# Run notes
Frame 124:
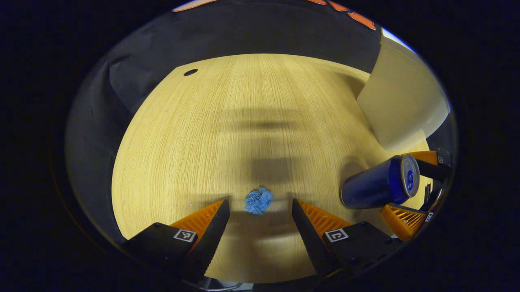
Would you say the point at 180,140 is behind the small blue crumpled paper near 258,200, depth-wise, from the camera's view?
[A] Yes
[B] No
[A]

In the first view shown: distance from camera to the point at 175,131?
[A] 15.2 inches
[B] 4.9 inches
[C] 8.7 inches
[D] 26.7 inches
[C]

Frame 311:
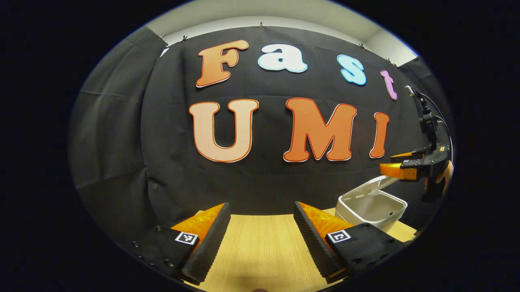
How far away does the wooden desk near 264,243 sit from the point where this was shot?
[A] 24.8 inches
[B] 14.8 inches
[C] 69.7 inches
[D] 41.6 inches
[B]

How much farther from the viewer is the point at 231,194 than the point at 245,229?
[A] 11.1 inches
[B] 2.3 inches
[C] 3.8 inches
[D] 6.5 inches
[C]

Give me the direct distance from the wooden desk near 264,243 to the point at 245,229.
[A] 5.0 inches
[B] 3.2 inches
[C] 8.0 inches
[A]

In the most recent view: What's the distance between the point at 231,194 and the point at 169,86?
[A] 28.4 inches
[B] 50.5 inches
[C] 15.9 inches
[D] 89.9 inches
[A]

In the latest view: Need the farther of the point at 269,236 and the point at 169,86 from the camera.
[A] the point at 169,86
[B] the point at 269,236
[A]

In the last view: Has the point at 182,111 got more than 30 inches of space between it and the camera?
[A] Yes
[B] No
[B]

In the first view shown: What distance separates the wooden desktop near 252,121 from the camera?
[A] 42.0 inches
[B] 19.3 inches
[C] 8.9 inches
[C]

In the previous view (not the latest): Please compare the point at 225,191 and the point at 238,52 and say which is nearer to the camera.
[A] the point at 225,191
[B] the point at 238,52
[A]

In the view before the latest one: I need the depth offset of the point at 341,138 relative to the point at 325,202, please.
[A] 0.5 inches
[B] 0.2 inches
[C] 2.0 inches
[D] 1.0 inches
[C]

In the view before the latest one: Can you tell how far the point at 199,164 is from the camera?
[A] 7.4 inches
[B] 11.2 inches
[A]

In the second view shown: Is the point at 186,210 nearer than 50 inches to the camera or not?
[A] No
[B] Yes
[B]

